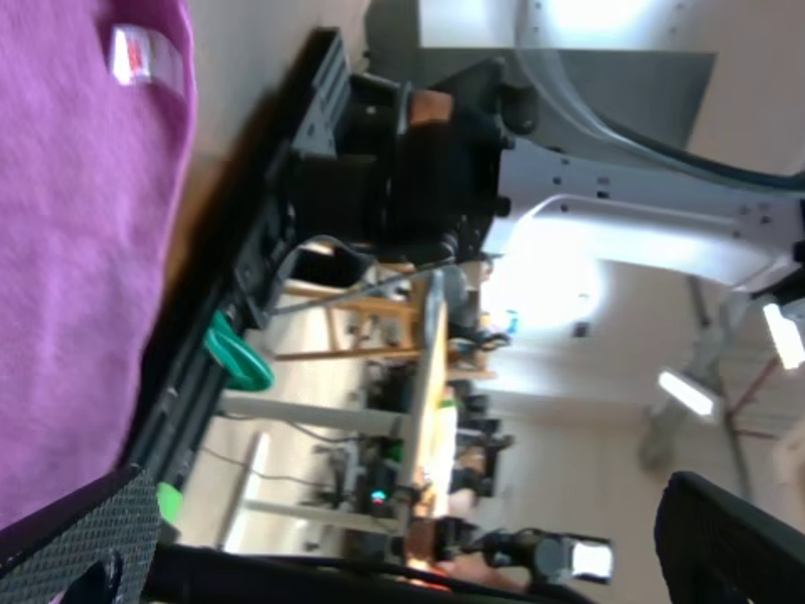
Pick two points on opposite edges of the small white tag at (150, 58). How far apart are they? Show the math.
True span ≈ 3.5 cm
Opposite edges: (110, 52), (183, 64)
Span in pixels = √((183 - 110)² + (64 - 52)²) = 74 px
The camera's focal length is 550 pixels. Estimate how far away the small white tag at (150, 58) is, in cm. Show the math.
Depth = focal length · true span / span in pixels = 550 · 3.5 / 74 = 26.0 cm
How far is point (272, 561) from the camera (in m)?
0.244
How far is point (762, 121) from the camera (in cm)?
296.5
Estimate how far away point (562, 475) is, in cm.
443.8
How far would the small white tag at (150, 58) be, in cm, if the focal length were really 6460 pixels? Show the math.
Depth = focal length · true span / span in pixels = 6460 · 3.5 / 74 = 305.5 cm
